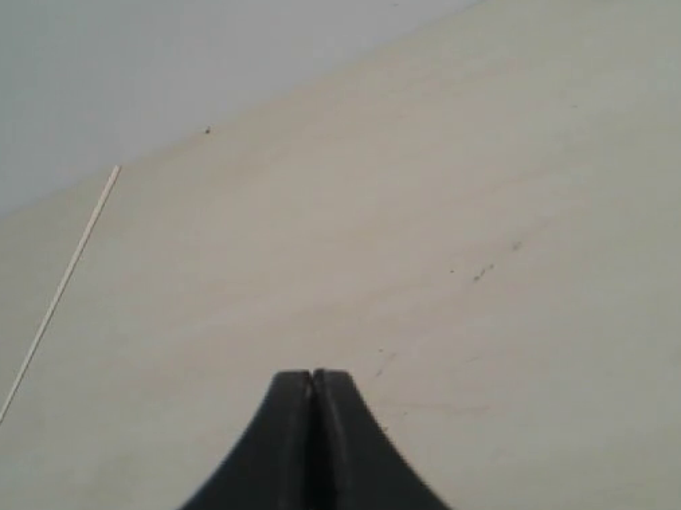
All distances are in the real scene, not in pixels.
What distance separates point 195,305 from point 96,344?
86 mm

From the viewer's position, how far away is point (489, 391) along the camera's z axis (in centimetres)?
30.9

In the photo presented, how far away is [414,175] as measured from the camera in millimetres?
461

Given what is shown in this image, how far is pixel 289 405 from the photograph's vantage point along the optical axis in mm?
99

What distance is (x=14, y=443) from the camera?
439 mm

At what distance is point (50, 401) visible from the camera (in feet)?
1.50

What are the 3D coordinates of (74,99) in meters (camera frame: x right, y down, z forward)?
(-0.267, -0.156, 0.652)

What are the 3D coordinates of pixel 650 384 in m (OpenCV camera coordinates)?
(0.126, 0.053, 0.279)

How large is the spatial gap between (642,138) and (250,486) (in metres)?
0.37

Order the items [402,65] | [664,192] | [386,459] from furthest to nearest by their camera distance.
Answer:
[402,65] → [664,192] → [386,459]

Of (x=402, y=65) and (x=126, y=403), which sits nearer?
(x=126, y=403)

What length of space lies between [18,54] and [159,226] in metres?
0.23

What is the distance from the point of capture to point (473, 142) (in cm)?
45.9

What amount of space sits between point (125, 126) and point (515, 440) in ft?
1.75

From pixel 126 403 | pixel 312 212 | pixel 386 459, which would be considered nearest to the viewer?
pixel 386 459

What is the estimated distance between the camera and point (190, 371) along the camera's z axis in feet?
1.35

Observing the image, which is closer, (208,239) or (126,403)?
(126,403)

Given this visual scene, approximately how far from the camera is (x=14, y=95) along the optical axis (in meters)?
0.65

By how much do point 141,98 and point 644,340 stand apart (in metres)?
0.53

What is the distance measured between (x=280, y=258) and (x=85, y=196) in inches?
13.51

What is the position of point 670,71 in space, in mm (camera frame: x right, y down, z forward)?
(205, -114, 423)

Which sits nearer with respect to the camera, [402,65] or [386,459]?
[386,459]

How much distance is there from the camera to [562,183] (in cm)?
39.0
